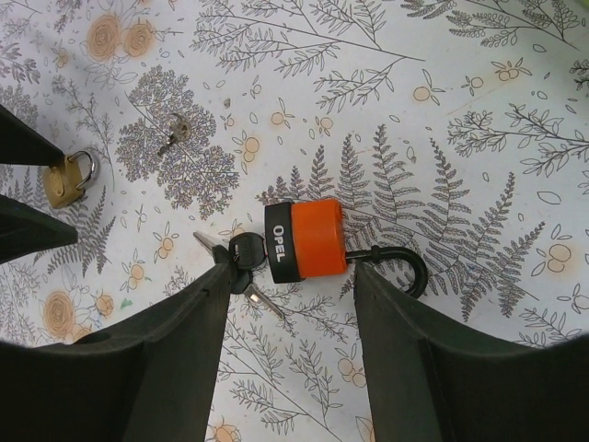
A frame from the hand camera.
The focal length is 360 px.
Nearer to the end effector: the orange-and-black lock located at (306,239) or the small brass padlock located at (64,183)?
the orange-and-black lock

